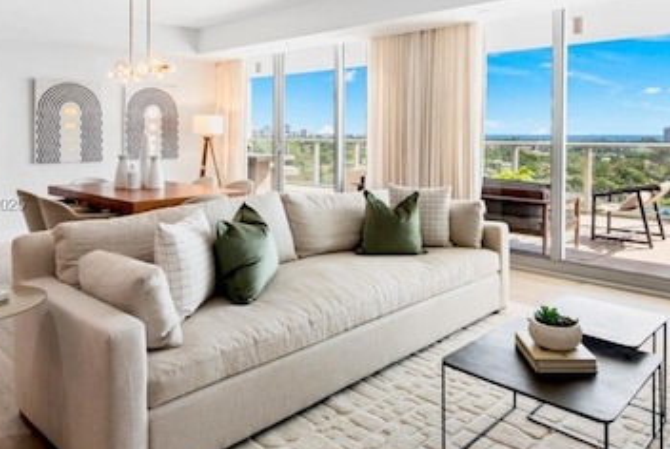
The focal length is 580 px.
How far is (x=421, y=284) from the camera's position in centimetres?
308

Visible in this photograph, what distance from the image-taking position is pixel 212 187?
5.37m

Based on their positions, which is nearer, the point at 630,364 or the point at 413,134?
the point at 630,364

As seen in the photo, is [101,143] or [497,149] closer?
[497,149]

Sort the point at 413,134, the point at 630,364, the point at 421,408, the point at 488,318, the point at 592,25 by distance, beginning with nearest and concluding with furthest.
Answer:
the point at 630,364, the point at 421,408, the point at 488,318, the point at 592,25, the point at 413,134

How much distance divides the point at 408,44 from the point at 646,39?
2.24 m

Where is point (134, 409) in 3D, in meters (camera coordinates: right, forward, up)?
(-0.62, 1.92, -0.58)

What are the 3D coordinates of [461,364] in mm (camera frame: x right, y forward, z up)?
(459, 2052, -501)

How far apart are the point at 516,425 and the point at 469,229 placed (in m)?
1.61

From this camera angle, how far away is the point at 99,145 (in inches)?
302

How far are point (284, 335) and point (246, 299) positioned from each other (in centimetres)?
28

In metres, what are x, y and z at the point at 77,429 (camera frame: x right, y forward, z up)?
(-0.86, 2.08, -0.69)

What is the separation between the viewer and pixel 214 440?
7.16 feet

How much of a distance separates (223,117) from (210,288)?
597 cm

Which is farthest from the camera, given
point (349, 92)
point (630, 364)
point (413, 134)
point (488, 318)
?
point (349, 92)

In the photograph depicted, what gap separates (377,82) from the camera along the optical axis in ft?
19.7

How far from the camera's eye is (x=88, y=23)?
662 cm

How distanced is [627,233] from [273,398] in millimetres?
3688

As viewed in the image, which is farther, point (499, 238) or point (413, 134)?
point (413, 134)

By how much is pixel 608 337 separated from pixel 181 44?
22.2 feet

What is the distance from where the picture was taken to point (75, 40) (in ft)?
23.8

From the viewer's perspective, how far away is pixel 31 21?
6.40 meters

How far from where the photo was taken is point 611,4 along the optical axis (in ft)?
14.4
